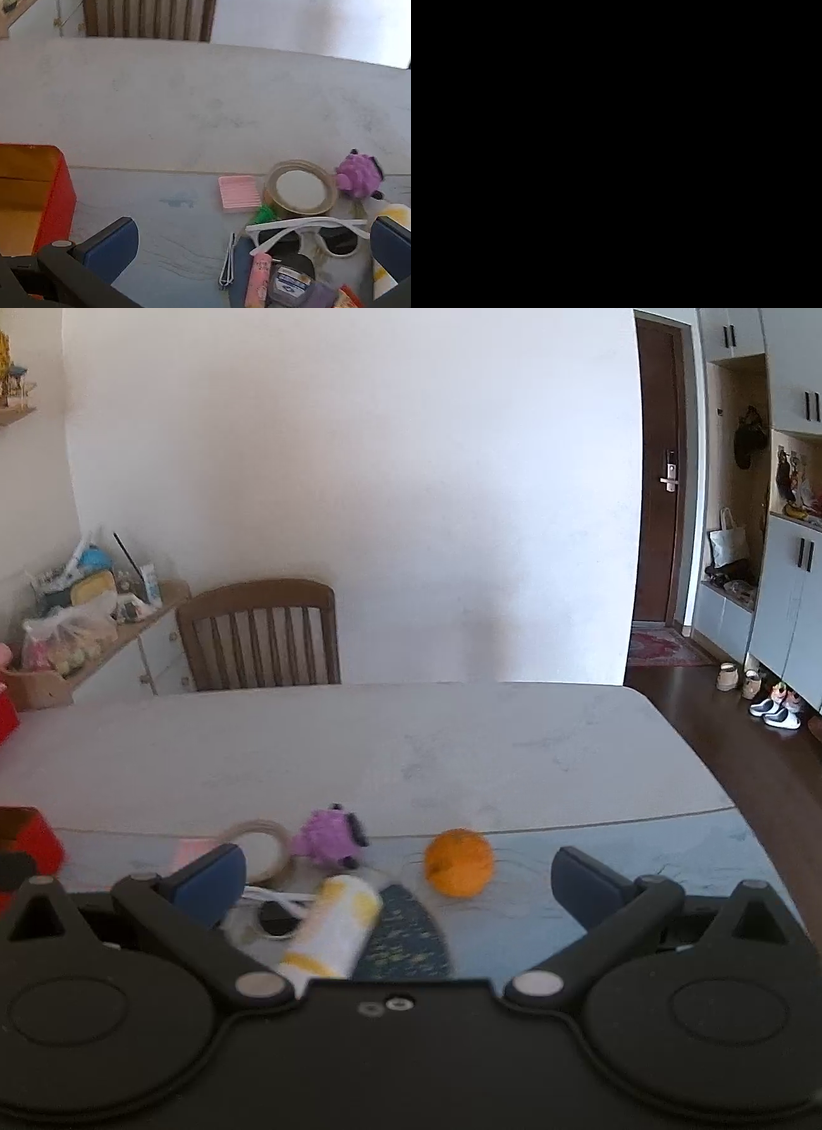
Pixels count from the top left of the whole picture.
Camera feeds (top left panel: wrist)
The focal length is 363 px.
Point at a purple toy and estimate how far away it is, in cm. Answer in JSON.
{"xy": [358, 174], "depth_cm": 36.7}
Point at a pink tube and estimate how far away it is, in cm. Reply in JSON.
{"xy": [259, 283], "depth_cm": 28.6}
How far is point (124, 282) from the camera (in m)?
0.278
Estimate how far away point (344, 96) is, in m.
0.555
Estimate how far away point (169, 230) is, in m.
0.328
